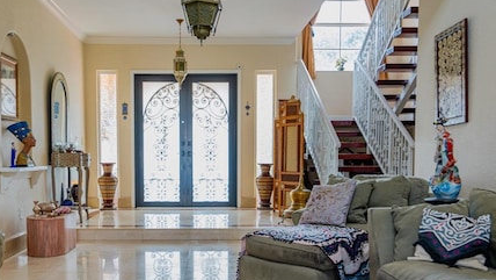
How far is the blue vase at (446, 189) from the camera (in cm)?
335.7
